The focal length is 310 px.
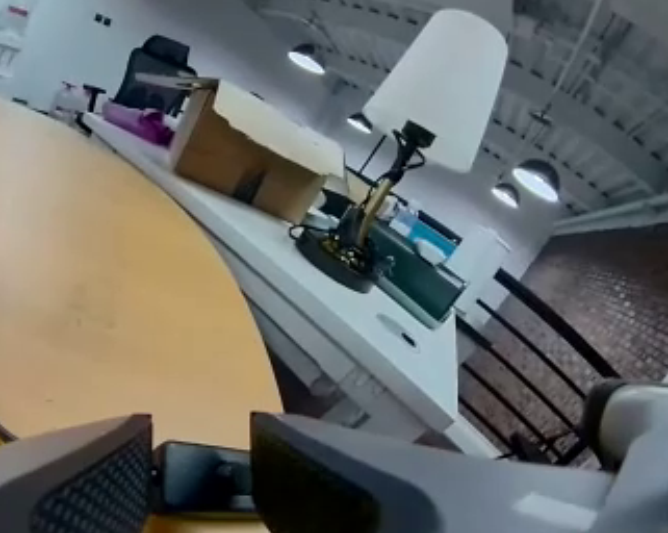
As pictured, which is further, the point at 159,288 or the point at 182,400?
the point at 159,288

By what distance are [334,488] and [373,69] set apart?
5926mm

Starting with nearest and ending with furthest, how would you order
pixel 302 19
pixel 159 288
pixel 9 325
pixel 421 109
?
pixel 9 325 < pixel 159 288 < pixel 421 109 < pixel 302 19

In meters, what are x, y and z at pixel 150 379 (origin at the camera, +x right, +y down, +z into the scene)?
(-0.087, 0.059, 0.133)

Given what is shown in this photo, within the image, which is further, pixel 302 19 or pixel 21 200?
pixel 302 19

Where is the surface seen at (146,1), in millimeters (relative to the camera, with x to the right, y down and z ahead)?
(-1870, -3212, 2549)

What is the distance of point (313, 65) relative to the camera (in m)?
3.663

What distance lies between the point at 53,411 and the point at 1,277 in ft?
0.295

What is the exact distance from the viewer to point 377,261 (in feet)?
1.518

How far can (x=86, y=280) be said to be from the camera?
154 millimetres

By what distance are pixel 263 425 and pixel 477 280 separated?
3.087ft

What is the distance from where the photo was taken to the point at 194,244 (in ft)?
0.976

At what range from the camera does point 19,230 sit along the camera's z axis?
0.139 m

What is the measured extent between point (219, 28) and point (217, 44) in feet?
0.801

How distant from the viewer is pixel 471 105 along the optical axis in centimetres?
37.8

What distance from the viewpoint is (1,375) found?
7.4 centimetres

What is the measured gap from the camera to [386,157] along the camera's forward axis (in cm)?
564.9
